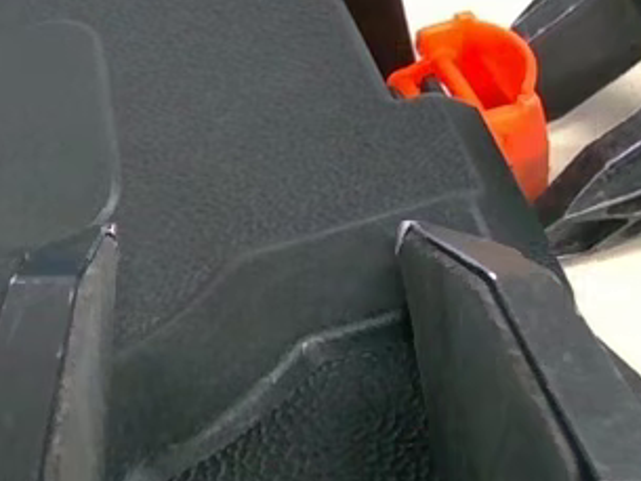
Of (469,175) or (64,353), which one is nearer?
(64,353)

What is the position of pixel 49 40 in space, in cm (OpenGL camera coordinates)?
(-5.3, 3.9, -15.5)

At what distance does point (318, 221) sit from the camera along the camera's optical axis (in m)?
0.116

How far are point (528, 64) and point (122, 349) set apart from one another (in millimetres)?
88

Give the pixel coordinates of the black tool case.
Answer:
(47, 148)

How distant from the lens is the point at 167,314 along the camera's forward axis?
4.23 inches

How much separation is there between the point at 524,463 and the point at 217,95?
8.4cm

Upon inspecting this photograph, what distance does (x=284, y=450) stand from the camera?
97mm

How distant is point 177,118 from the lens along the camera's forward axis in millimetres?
134

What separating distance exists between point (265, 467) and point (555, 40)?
0.393 ft

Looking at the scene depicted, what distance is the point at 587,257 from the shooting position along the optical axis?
17.3 cm

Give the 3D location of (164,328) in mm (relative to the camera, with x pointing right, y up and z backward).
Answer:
(-20, -11, -106)

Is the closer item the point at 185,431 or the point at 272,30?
the point at 185,431

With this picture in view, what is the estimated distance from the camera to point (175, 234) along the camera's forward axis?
116 millimetres

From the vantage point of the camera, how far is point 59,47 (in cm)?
15.2

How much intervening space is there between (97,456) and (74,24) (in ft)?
0.321

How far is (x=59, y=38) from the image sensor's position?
0.507 feet

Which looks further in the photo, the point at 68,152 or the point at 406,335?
the point at 68,152
